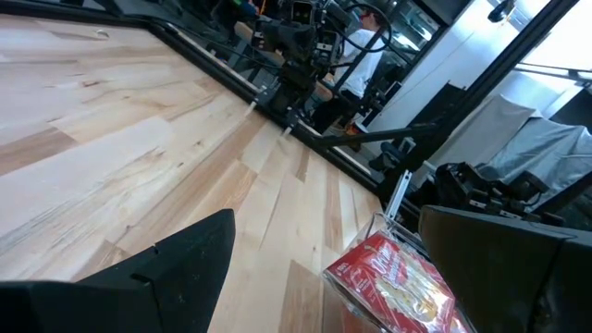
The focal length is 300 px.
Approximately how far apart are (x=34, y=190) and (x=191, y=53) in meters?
0.57

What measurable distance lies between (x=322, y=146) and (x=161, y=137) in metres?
0.47

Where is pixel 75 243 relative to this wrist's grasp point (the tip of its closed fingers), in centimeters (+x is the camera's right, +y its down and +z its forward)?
(-19.3, 4.2, 13.3)

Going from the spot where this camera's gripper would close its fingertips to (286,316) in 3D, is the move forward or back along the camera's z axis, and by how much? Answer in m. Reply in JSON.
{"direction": "forward", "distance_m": 0.210}

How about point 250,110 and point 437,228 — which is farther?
point 250,110

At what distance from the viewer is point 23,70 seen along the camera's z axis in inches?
13.80

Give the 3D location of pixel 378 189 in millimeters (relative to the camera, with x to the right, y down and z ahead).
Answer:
(230, 56, 861)

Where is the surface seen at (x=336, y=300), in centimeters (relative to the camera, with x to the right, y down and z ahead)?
(5.0, 17.3, 39.7)

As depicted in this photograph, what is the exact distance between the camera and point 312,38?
62.2 centimetres

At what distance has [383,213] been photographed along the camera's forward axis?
2.547ft

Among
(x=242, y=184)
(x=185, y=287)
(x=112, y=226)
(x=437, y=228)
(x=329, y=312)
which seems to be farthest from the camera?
(x=242, y=184)

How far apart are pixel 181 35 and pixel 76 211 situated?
642mm

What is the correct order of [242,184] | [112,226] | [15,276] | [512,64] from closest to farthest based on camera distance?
[15,276] → [112,226] → [242,184] → [512,64]

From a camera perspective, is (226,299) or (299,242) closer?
(226,299)

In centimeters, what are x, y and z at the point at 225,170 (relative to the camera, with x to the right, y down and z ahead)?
(-11.5, 0.1, 46.8)

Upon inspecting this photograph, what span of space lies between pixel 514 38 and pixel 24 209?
0.96 meters

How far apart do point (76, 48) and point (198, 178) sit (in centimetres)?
28.6

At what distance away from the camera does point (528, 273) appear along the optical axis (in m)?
0.06

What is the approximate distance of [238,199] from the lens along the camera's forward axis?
43.3 centimetres

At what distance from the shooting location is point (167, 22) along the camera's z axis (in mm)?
766

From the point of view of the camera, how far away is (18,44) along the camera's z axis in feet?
1.24

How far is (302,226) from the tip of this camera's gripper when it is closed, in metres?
0.39

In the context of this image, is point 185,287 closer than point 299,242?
Yes

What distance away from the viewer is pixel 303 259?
1.402 ft

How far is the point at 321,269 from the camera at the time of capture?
1.410ft

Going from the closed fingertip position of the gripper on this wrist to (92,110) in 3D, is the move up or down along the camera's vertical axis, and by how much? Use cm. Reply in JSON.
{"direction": "up", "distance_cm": 9.4}

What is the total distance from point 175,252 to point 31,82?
1.341 feet
